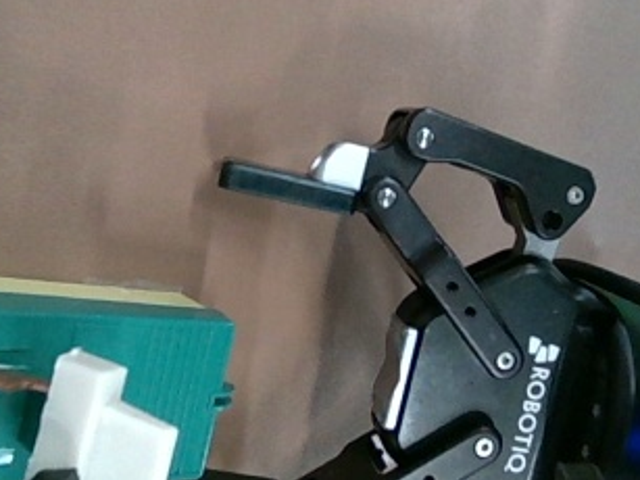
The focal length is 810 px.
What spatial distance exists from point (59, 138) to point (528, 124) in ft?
0.643

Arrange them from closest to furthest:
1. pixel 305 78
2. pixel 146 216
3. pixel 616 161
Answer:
pixel 146 216 → pixel 305 78 → pixel 616 161

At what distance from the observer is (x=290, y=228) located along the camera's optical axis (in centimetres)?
26.2

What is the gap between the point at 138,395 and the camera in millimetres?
203

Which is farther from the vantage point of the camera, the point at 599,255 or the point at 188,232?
the point at 599,255

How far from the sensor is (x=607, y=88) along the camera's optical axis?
36.1 centimetres

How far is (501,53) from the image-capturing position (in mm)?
310

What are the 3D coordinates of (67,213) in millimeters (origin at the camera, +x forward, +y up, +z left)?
(215, 7, 65)

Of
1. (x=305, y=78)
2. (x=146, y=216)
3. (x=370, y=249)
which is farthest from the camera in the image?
(x=370, y=249)

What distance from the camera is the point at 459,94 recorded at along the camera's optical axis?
30.0cm

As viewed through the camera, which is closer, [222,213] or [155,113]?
[155,113]

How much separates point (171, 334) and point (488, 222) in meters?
0.162

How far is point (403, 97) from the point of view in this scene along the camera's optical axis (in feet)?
0.926

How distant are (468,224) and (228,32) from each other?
0.431ft

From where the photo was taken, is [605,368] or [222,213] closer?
[605,368]

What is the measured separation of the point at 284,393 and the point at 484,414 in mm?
72

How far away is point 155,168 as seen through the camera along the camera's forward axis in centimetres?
22.7

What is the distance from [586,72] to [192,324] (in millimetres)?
226

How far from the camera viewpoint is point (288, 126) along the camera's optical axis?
0.253 meters

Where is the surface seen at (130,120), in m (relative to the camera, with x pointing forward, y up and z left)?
(0.220, 0.033, 0.051)

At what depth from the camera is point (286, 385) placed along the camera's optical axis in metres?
0.274

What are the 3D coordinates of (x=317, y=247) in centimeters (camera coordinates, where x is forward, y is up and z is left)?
(27.1, -0.2, 0.0)

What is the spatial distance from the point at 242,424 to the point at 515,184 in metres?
0.117
